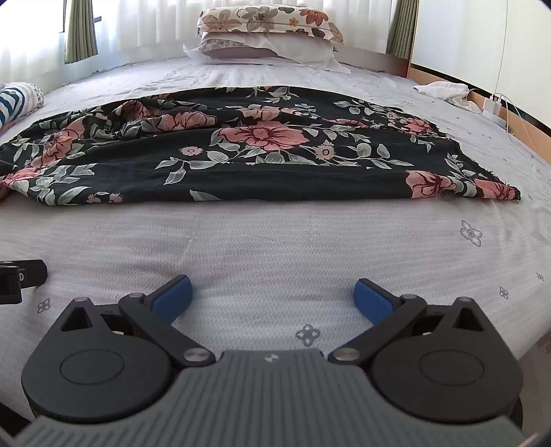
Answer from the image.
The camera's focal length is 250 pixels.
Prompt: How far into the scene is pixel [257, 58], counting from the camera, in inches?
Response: Pixel [257, 58] lies at roughly 41.6in from the camera.

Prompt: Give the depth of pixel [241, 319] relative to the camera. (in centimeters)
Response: From where the picture was taken, pixel [241, 319] is about 12.4cm away.

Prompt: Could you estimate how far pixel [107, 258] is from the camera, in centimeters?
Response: In this image, the depth of pixel [107, 258] is roughly 14.5cm.

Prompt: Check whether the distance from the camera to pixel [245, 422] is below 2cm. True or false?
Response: False

